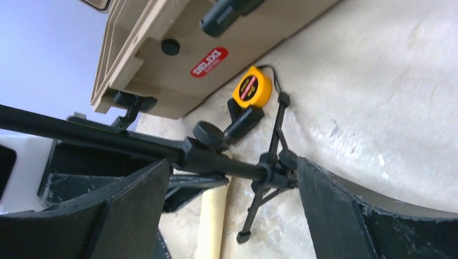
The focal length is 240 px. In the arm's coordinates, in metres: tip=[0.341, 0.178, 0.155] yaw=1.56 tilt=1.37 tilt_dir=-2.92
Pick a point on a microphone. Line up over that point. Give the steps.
Microphone: pixel (213, 221)
Going straight down, the gripper lands at: (337, 199)
Offset right in the picture ~ -0.168 m
Offset up in the picture ~ -0.010 m
Picture right, in the arm's axes = (cos(yaw), sin(yaw)) = (cos(1.56), sin(1.56)) = (0.011, 1.000)
Picture up, in the arm's axes = (-sin(yaw), cos(yaw)) = (-1.000, 0.011)
Move = offset right * picture right + offset up * picture up = -0.168 * (0.011, 1.000) + (-0.010) * (-1.000, 0.011) = (0.008, -0.168) m
New position = tip + move = (0.341, 0.178) + (0.008, -0.168) = (0.349, 0.010) m
Length of the move = sqrt(0.008**2 + (-0.168)**2) = 0.168 m
Lined up before moving (within 0.02 m)? 0.168 >= 0.02, so no
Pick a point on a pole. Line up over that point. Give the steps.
Pole: pixel (108, 137)
Going straight down, the gripper lands at: (337, 199)
Offset right in the picture ~ -0.017 m
Offset up in the picture ~ 0.010 m
Picture right, in the arm's axes = (cos(yaw), sin(yaw)) = (cos(1.56), sin(1.56)) = (0.011, 1.000)
Picture up, in the arm's axes = (-sin(yaw), cos(yaw)) = (-1.000, 0.011)
Move = offset right * picture right + offset up * picture up = -0.017 * (0.011, 1.000) + 0.010 * (-1.000, 0.011) = (-0.010, -0.017) m
New position = tip + move = (0.341, 0.178) + (-0.010, -0.017) = (0.331, 0.161) m
Length of the move = sqrt((-0.010)**2 + (-0.017)**2) = 0.01972 m
Lined up before moving (within 0.02 m)? 0.01972 < 0.02, so yes
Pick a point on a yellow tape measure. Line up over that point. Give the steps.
Yellow tape measure: pixel (252, 86)
Going straight down, the gripper lands at: (337, 199)
Offset right in the picture ~ -0.075 m
Offset up in the picture ~ 0.161 m
Picture right, in the arm's axes = (cos(yaw), sin(yaw)) = (cos(1.56), sin(1.56)) = (0.011, 1.000)
Picture up, in the arm's axes = (-sin(yaw), cos(yaw)) = (-1.000, 0.011)
Move = offset right * picture right + offset up * picture up = -0.075 * (0.011, 1.000) + 0.161 * (-1.000, 0.011) = (-0.162, -0.073) m
New position = tip + move = (0.341, 0.178) + (-0.162, -0.073) = (0.179, 0.105) m
Length of the move = sqrt((-0.162)**2 + (-0.073)**2) = 0.178 m
Lined up before moving (within 0.02 m)? 0.178 >= 0.02, so no
